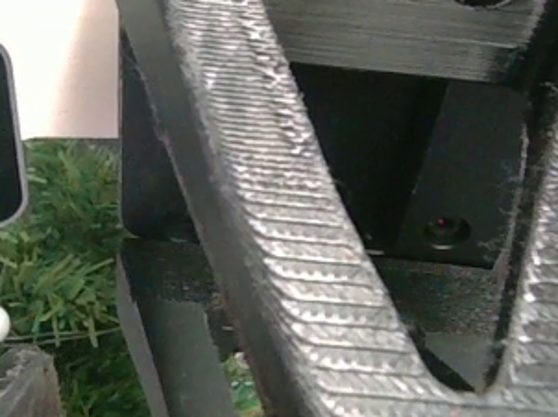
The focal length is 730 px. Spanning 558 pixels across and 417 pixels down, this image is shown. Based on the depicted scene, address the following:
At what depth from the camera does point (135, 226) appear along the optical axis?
127mm

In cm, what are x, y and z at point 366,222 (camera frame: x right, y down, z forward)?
(1.4, 0.2, 12.4)

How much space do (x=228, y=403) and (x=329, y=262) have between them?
0.189 feet

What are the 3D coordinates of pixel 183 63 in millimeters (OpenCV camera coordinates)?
(-9, -14, 67)

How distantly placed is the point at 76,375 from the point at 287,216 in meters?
0.239

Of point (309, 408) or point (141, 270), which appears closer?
point (309, 408)

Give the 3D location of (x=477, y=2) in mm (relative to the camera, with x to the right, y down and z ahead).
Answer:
(22, -23, 82)

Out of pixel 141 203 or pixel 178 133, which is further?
pixel 141 203

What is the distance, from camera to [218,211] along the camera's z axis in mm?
64

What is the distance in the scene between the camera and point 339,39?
0.083 m

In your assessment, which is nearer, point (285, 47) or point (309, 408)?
point (309, 408)

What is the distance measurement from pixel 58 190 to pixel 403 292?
0.675 feet

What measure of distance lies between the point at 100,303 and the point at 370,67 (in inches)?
8.43

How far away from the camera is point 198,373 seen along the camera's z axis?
0.114 meters

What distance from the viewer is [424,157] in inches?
4.46

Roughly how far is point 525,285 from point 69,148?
0.267 metres

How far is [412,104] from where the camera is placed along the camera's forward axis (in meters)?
0.106

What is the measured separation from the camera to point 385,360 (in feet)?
0.191

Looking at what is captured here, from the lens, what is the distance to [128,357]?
11.16 inches

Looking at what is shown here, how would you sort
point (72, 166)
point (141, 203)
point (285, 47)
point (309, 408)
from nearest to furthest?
1. point (309, 408)
2. point (285, 47)
3. point (141, 203)
4. point (72, 166)

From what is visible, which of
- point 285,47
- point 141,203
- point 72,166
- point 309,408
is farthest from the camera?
point 72,166

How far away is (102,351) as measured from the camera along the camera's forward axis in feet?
0.918

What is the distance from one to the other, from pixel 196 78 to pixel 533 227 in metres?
0.033
